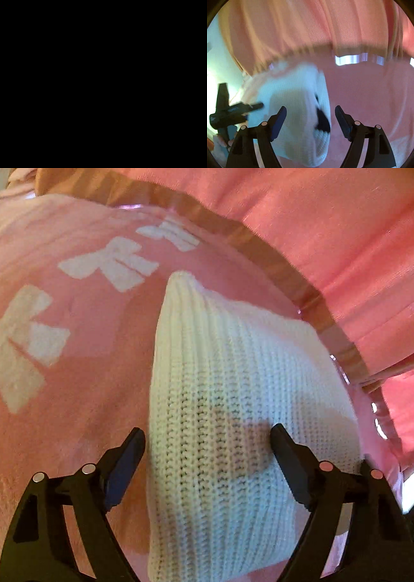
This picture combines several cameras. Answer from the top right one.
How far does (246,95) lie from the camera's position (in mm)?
393

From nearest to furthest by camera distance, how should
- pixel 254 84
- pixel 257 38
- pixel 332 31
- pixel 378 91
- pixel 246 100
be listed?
1. pixel 378 91
2. pixel 332 31
3. pixel 257 38
4. pixel 246 100
5. pixel 254 84

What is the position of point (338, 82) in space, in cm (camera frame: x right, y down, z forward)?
(10.0, -1.6, 26.4)

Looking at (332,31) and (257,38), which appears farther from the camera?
(257,38)

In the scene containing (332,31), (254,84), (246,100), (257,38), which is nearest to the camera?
(332,31)

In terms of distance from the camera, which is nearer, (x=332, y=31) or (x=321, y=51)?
(x=332, y=31)

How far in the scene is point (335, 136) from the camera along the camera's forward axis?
158 millimetres

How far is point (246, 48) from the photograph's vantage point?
34.2 cm

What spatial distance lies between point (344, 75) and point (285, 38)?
12.94 inches

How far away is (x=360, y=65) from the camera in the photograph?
0.927ft

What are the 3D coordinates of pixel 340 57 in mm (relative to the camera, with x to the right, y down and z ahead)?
(134, -131, 315)

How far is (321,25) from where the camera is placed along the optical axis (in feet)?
0.872

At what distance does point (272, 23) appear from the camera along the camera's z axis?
0.854ft

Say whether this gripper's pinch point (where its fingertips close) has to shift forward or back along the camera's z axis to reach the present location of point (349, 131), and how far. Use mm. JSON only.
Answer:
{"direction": "back", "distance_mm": 65}

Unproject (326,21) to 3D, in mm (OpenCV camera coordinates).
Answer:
(70, -280, 248)

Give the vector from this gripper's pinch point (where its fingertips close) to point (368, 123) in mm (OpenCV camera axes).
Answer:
(148, 57, 15)

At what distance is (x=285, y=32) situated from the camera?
305mm

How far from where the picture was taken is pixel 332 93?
24.3 cm

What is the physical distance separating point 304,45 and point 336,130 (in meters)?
0.392

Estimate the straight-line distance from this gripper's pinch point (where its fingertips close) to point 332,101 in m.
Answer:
0.115

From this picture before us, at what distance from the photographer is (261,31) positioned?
27.4 centimetres

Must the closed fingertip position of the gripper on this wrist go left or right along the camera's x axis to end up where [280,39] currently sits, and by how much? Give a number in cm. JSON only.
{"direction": "left", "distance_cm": 15.3}

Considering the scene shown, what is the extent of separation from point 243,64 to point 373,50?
2.479 ft

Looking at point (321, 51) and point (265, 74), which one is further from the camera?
point (265, 74)

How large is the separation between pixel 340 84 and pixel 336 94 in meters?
0.043

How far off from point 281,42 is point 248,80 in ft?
1.434

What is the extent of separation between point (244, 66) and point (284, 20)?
0.401 m
